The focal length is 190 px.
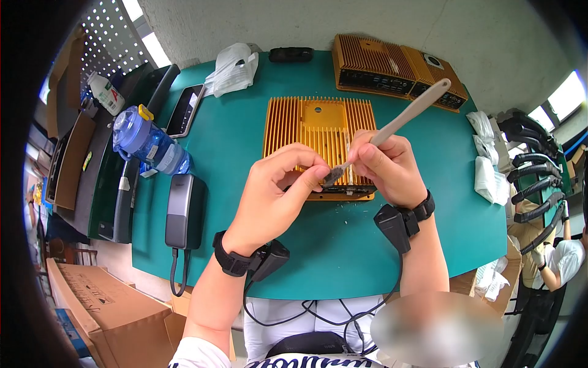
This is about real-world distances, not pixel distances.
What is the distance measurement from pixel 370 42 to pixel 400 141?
1.251 feet

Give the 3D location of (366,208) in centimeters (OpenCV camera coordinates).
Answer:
(9.3, 2.9, 31.6)

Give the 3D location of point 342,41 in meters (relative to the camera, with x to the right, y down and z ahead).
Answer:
(0.073, -0.360, 0.345)

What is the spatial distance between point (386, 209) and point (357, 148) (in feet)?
0.308

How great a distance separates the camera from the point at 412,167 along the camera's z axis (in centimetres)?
19.6

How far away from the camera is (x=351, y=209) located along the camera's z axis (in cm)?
31.7

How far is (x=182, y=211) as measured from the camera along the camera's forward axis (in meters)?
0.259

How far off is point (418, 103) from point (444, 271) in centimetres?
25.4

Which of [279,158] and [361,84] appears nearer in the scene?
[279,158]

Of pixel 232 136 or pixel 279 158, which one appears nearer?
pixel 279 158

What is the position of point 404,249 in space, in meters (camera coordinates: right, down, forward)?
(0.125, 0.079, 0.226)

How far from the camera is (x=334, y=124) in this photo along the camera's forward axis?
0.961ft

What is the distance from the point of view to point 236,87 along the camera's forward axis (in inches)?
13.68

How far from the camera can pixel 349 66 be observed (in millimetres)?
327

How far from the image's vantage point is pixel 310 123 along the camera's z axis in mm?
292

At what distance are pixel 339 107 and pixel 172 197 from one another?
0.331m

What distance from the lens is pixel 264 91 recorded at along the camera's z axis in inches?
14.92

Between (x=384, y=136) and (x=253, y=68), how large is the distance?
1.184ft

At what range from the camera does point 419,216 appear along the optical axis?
0.217m

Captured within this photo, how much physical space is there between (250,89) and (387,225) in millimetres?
401
